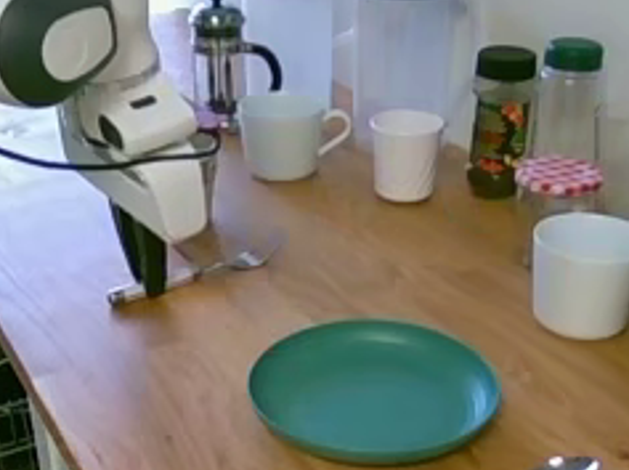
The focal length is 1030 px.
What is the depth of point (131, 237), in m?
0.943
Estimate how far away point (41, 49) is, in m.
0.706
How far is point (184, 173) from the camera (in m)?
0.816
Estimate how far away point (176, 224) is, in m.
0.829
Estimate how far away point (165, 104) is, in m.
0.813
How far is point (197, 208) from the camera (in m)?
0.834
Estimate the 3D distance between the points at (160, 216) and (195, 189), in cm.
3.5
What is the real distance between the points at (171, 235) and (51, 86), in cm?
15.5
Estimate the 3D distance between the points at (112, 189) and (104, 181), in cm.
1.5
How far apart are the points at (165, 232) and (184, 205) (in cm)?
2.6
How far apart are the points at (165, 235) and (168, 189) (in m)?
0.039
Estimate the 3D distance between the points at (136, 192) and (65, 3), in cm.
17.6
